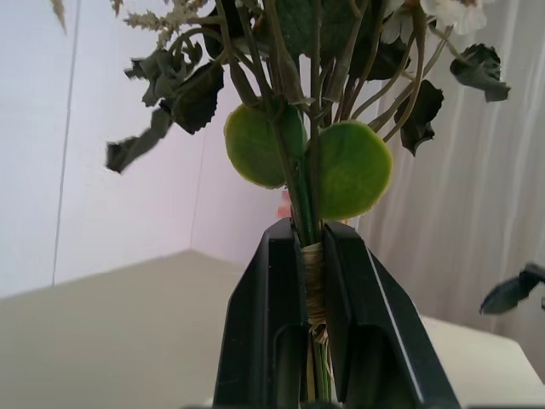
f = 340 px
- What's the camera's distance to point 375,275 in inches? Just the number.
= 2.8
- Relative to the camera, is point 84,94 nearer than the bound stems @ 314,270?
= no
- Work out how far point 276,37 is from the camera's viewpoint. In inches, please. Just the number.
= 3.2
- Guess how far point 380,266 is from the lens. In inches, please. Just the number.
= 2.9
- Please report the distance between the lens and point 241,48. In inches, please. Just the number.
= 3.6
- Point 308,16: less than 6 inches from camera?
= yes
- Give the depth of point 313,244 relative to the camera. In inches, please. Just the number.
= 3.4
